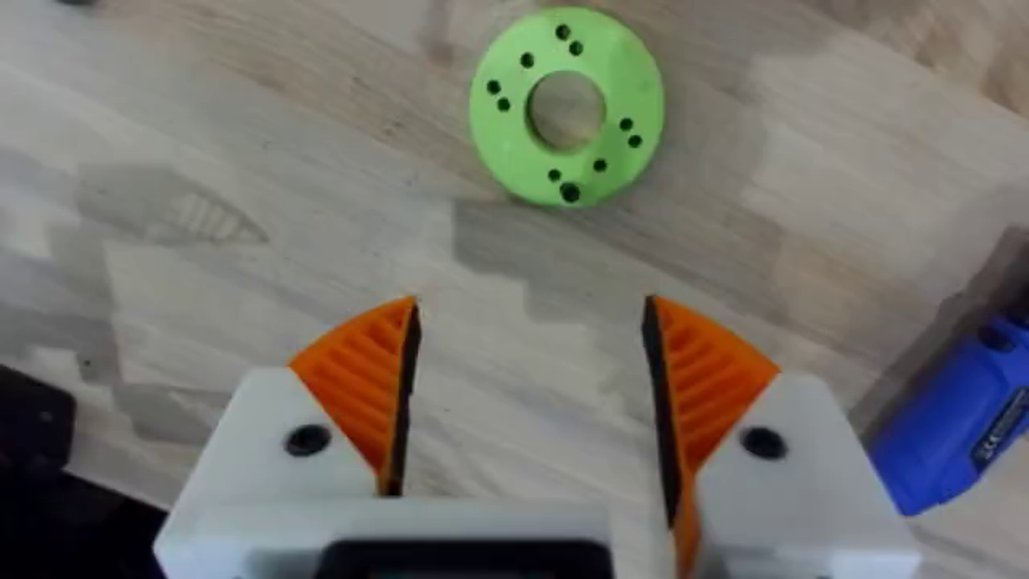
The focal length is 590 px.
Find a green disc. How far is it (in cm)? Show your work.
Pixel: (573, 41)
Opposite edges: (470, 106), (663, 106)
Size in the image = 663 − 470 = 193 px
Actual size ≈ 8.7 cm
Depth = focal length × actual size / size in the image = 590 × 8.7 / 193 = 26.6 cm
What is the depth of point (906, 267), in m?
0.30
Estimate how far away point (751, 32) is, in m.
0.26
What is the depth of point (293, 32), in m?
0.28
